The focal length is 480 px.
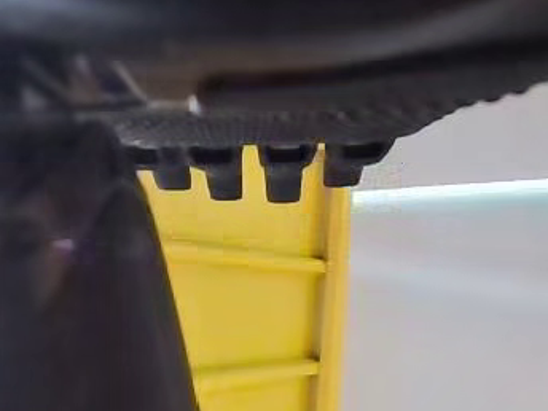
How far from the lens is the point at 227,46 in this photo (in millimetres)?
60

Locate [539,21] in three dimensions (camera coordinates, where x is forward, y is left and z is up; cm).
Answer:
(6.5, -3.2, 2.2)

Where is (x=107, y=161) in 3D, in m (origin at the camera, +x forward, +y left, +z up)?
(0.058, 0.021, 0.005)

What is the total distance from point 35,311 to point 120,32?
33mm

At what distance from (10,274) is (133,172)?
2.5 cm

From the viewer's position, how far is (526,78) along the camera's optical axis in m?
0.073

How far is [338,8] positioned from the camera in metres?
0.060

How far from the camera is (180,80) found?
63mm

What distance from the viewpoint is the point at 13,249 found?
1.66 inches

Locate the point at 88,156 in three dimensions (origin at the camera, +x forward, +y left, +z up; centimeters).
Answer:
(5.6, 2.2, 0.6)

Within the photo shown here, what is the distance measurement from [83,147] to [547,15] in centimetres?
5.8

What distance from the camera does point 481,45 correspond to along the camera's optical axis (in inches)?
2.59

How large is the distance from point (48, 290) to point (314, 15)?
4.3 cm

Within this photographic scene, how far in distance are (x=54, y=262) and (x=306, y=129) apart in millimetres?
49

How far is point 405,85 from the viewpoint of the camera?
7.0cm

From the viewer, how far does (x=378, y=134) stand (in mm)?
87

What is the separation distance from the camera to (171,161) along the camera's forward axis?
124 millimetres

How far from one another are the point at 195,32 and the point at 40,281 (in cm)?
3.4
